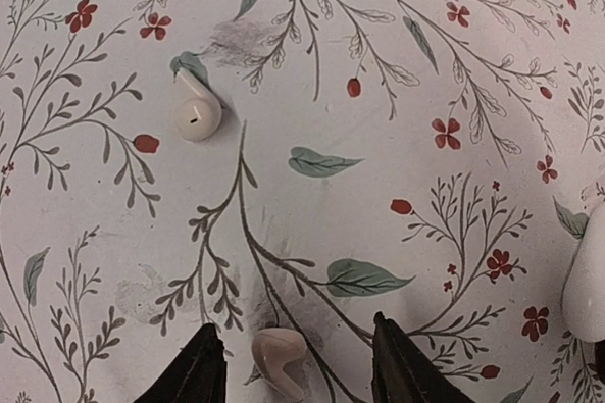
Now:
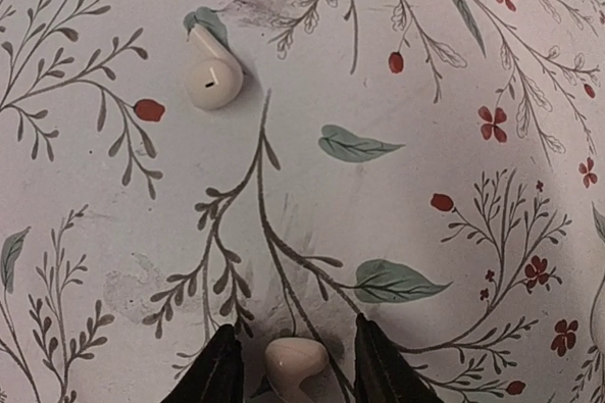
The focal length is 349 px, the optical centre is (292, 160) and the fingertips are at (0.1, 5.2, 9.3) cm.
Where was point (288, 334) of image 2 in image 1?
[272, 326]
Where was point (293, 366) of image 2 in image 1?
[275, 354]
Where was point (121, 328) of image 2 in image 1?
[132, 328]
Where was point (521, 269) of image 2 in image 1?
[483, 262]
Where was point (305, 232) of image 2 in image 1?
[281, 238]
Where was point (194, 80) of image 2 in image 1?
[181, 116]
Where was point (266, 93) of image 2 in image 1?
[243, 123]
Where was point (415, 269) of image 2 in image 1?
[380, 266]
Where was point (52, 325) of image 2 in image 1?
[71, 331]
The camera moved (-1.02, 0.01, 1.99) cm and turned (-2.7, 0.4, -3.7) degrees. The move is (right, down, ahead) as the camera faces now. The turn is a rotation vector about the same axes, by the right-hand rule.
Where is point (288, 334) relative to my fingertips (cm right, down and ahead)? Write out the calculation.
In image 1: (272, 326)
Lens distortion: large, but it has little effect on this depth
With the camera's turn undone = (272, 326) rotated by (2.7, -0.4, 3.7) degrees = (260, 305)
Shift in y = 305 - 334 = -29 px
Pixels from centre = 305 - 160 = 145 px
Depth = (focal length * move down - pixels from centre * move ahead) / shift = (349 * 0.01 - 145 * 1.99) / (-29) = (3.49 - 288.55) / (-29) = -285.06 / (-29) = 9.8 cm
Right of the camera ≈ -0.1 cm
Down from the camera ≈ 5.4 cm
Offset = (right, down, depth) - fingertips = (-0.1, 5.4, 9.8) - (0.1, 5.2, 9.3) = (-0.2, 0.2, 0.5) cm
If I closed now, would that point be between the fingertips? yes
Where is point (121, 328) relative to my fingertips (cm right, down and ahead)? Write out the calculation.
In image 1: (132, 328)
Lens distortion: large, but it has little effect on this depth
With the camera's turn undone = (132, 328) rotated by (2.7, -0.4, 3.7) degrees = (123, 298)
Shift in y = 298 - 328 = -30 px
Pixels from centre = 298 - 160 = 138 px
Depth = (focal length * move down - pixels from centre * move ahead) / shift = (349 * 0.01 - 138 * 1.99) / (-30) = (3.49 - 274.62) / (-30) = -271.13 / (-30) = 9.0 cm
Right of the camera ≈ -5.3 cm
Down from the camera ≈ 5.2 cm
Offset = (right, down, depth) - fingertips = (-5.3, 5.2, 9.0) - (0.1, 5.2, 9.3) = (-5.4, 0.0, -0.3) cm
If I closed now, would that point be between the fingertips? no
